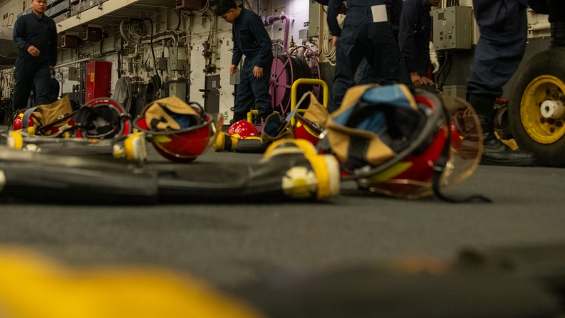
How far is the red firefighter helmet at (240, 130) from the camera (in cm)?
516.0
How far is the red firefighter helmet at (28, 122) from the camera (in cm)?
403.9
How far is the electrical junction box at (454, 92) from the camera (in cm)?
665.2
